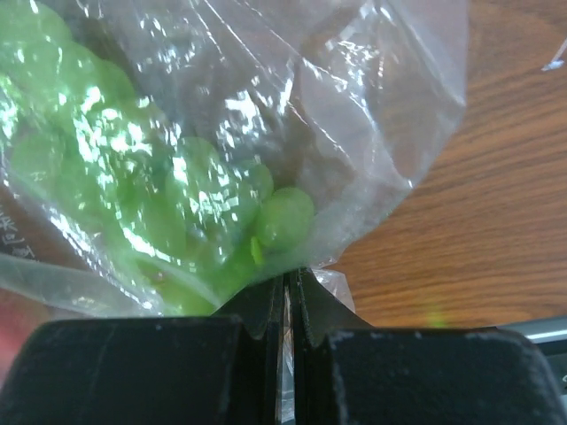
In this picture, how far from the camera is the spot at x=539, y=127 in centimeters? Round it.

The spot at x=539, y=127 is at a depth of 13 centimeters.

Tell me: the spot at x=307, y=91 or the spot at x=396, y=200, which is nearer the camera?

The nearer to the camera, of the spot at x=307, y=91 and the spot at x=396, y=200, is the spot at x=307, y=91.

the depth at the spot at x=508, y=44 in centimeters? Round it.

The distance from the camera to the spot at x=508, y=44 comes out to 11 centimeters.

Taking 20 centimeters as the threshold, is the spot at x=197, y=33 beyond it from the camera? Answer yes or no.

no

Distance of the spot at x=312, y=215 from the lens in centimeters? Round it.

The spot at x=312, y=215 lies at roughly 12 centimeters from the camera.

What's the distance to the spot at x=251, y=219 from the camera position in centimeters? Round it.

The spot at x=251, y=219 appears at a camera distance of 11 centimeters.

